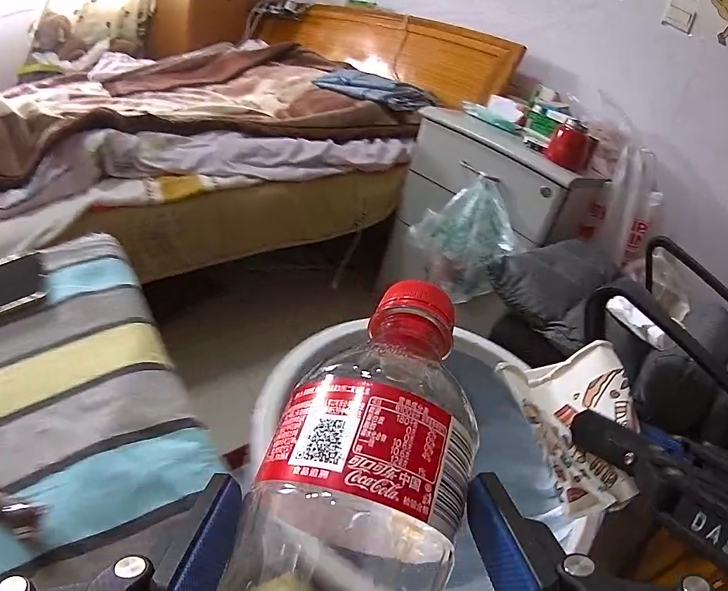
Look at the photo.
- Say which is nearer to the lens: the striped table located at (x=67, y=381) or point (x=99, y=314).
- The striped table located at (x=67, y=381) is closest.
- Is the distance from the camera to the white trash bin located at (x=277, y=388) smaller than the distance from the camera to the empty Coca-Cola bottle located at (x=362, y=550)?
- No
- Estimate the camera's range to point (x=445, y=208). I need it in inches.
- Its depth is about 36 in.
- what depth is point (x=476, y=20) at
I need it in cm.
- Looks like 126 cm.
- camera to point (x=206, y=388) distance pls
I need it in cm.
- The depth is 86 cm.
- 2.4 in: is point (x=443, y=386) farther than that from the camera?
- Yes
